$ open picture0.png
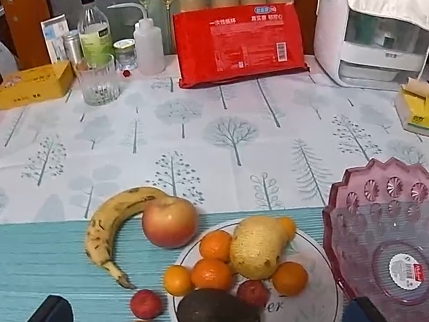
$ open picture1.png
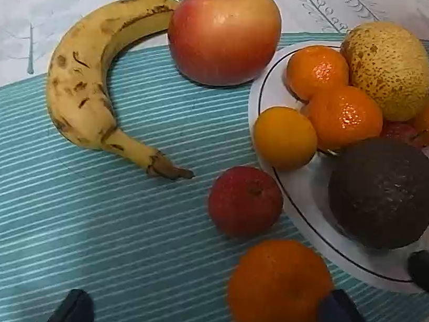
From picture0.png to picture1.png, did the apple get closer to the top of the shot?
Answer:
yes
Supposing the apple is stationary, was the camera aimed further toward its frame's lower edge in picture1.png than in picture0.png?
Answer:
yes
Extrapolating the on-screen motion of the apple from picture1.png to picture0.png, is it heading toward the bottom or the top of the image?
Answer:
the bottom
